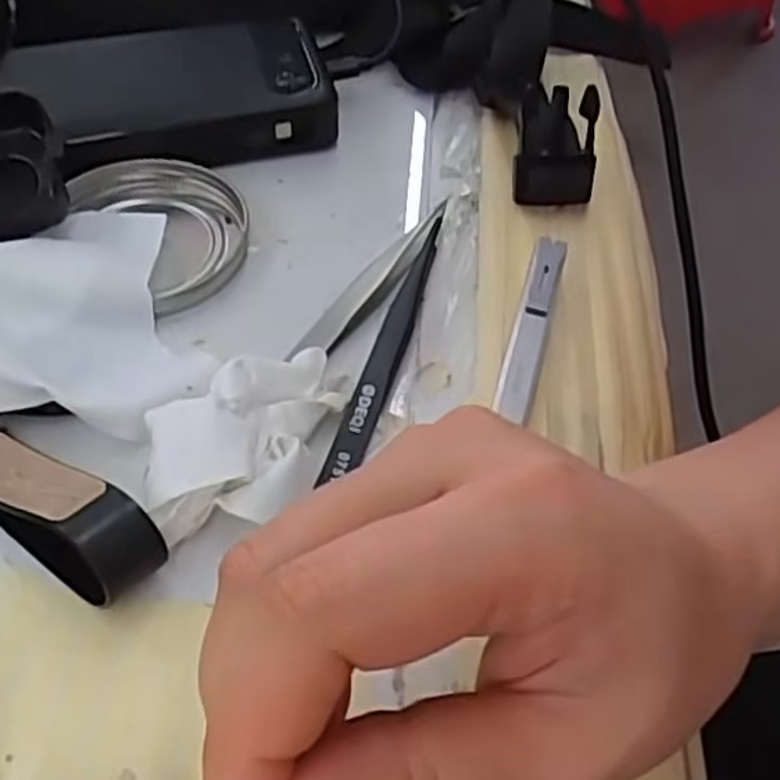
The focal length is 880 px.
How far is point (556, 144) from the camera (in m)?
0.324
